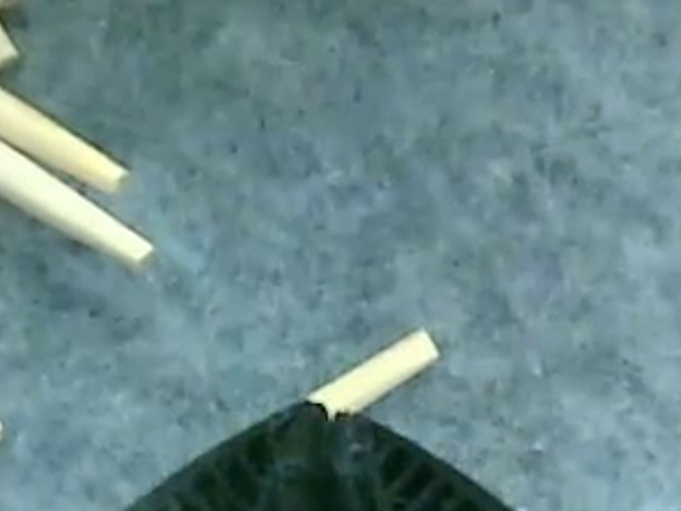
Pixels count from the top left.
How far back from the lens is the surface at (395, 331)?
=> 0.14 m.
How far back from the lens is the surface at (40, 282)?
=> 0.14 m.
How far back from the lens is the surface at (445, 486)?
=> 0.11 m.
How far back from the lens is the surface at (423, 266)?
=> 0.14 m.
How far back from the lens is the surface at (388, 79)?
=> 0.15 m.
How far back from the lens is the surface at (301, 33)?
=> 0.15 m.
